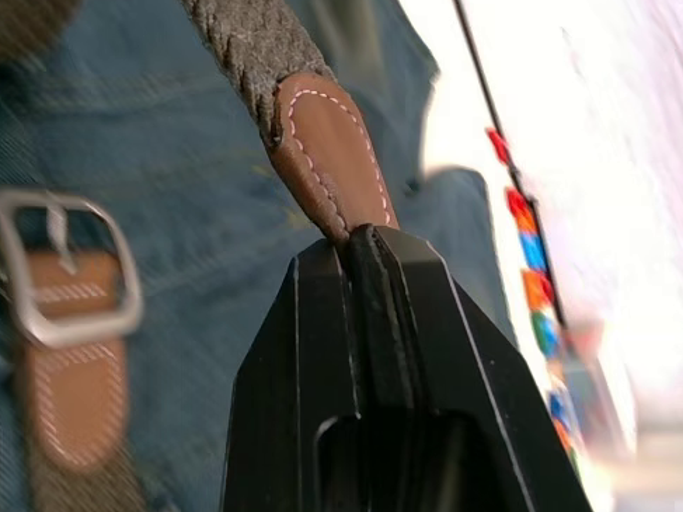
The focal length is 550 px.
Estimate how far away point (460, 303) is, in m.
0.070
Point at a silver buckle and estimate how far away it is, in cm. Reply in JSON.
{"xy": [77, 330], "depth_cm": 15.6}
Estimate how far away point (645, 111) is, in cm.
58.5
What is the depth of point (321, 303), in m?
0.070
